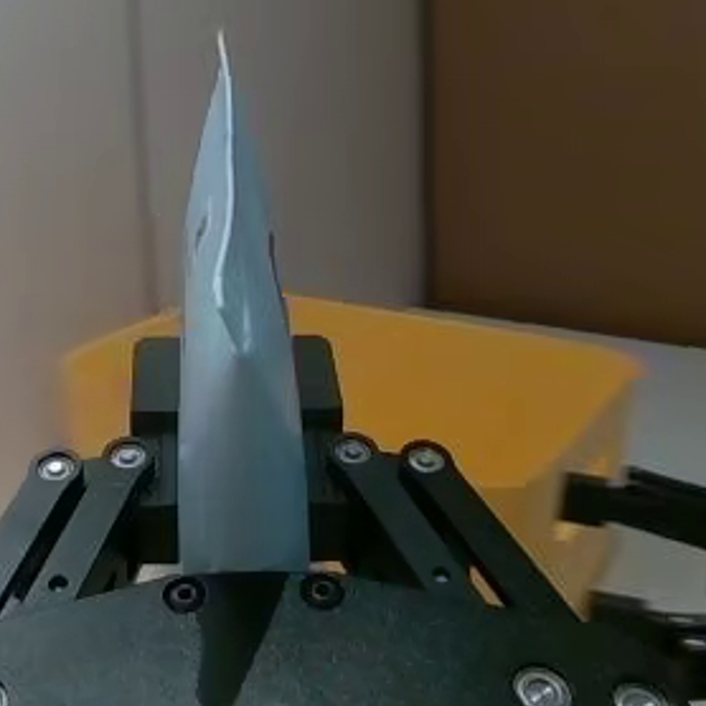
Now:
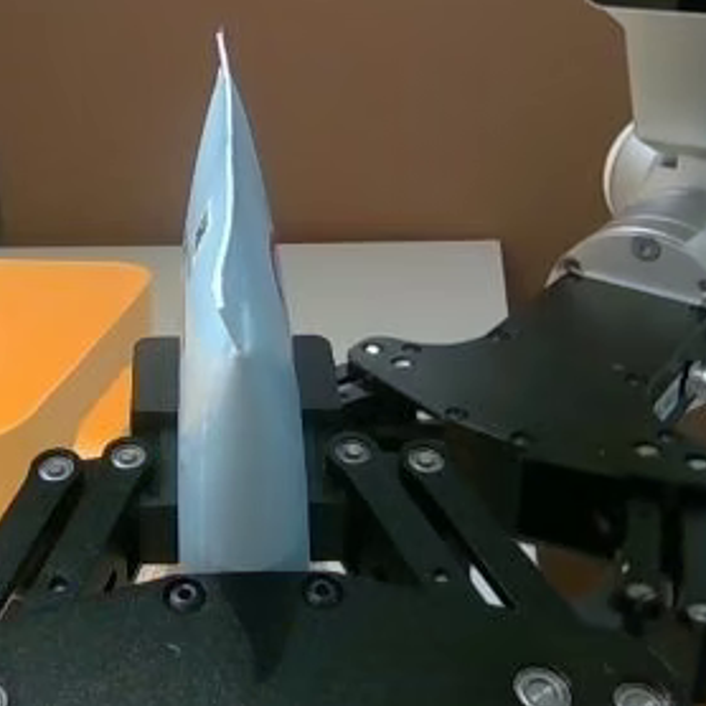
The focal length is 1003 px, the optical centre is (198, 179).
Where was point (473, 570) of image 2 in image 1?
on the gripper
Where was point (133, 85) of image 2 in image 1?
[588, 172]
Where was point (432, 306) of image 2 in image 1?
out of view
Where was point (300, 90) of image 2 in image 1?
out of view
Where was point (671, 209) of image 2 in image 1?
out of view
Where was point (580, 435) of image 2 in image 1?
out of view
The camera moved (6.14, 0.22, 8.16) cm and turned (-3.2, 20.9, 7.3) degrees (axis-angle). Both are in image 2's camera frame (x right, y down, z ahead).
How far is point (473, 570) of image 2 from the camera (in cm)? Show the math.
Same point in image 1: it moves with the camera, so can't triangulate
Estimated depth ≈ 14.6 cm
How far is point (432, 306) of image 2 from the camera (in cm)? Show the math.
Same point in image 1: out of view, so can't triangulate
Estimated depth ≈ 75.0 cm
